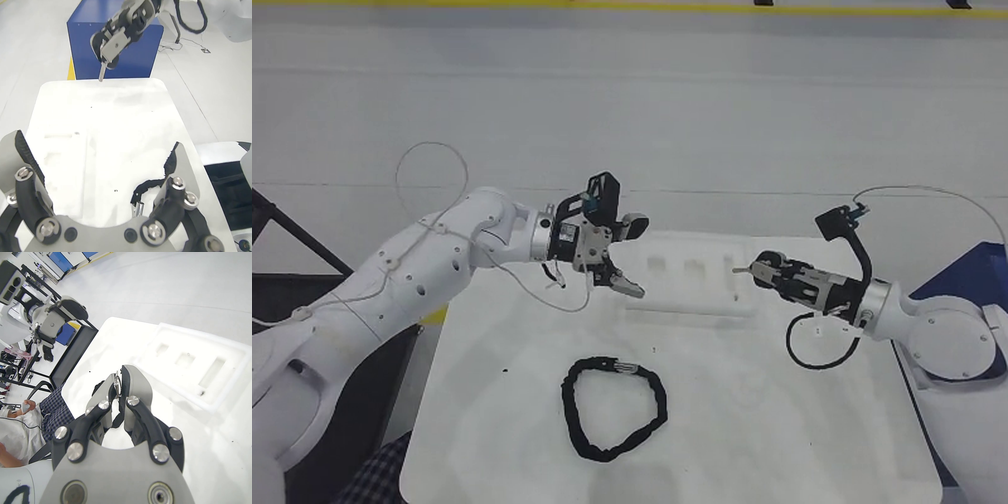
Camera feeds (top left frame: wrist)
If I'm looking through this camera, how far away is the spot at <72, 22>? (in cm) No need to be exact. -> Approx. 58 centimetres
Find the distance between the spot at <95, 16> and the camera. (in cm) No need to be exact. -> Approx. 65 centimetres
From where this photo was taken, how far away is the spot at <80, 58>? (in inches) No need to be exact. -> Approx. 27 inches
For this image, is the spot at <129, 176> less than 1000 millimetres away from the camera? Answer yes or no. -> Yes
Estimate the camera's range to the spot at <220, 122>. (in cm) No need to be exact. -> Approx. 153 centimetres
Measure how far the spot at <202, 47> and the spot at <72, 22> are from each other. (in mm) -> Approx. 2594 millimetres
